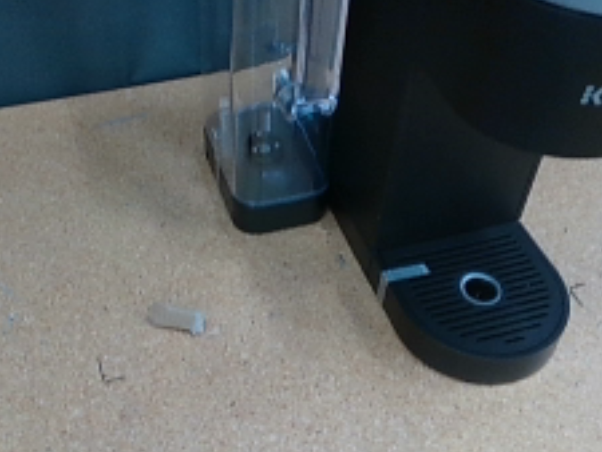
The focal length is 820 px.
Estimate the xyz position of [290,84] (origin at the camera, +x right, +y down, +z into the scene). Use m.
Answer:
(-0.007, -0.086, 0.497)

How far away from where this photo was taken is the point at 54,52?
713 millimetres

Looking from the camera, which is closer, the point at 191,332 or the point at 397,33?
the point at 397,33

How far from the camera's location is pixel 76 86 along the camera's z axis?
0.742m

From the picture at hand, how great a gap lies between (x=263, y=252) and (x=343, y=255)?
0.199 feet

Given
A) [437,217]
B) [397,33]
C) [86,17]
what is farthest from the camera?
[86,17]

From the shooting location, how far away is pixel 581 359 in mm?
567

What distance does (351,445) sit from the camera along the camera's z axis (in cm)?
50.8

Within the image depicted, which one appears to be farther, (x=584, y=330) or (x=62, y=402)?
(x=584, y=330)

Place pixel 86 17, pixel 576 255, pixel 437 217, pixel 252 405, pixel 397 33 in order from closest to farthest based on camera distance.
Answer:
pixel 397 33
pixel 252 405
pixel 437 217
pixel 576 255
pixel 86 17

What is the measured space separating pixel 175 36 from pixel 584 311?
1.383 ft

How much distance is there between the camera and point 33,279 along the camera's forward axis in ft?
1.909

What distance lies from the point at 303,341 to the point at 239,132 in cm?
15.0

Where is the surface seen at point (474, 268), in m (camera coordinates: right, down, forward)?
(0.121, 0.030, 0.577)

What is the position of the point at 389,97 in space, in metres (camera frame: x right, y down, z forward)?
(0.054, -0.078, 0.501)

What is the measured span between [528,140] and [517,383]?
0.682ft

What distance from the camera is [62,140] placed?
0.689 m

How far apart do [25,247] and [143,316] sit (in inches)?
4.43

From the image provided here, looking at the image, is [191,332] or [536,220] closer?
[191,332]

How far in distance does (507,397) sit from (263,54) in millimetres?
271

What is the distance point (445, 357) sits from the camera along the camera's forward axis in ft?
1.756

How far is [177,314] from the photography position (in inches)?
22.14

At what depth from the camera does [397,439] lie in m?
0.513
